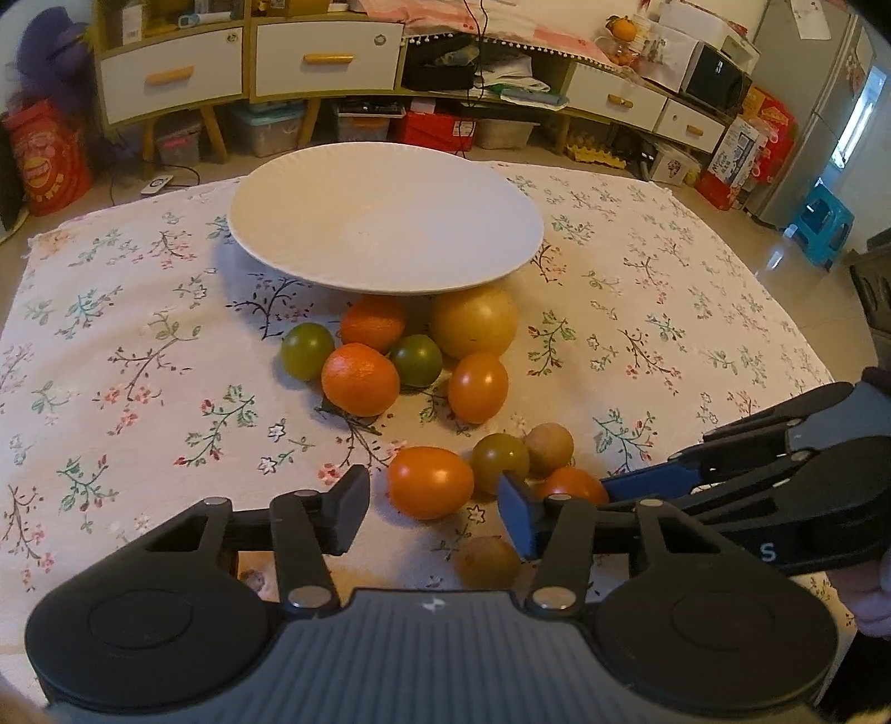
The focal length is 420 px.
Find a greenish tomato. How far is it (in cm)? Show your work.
Position in the image: (307, 345)
Opposite edges: (290, 375), (319, 324)
Size in the image = sqrt((319 - 290)^2 + (375 - 324)^2) = 59 px
Actual size: about 2.9 cm
Distance from the camera = focal length * actual size / size in the image = 420 * 2.9 / 59 = 20.6 cm
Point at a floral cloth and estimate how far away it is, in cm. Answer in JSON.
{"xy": [146, 395], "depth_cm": 18.3}
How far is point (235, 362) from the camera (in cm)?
20.8
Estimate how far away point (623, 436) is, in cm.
22.1
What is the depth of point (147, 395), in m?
0.183
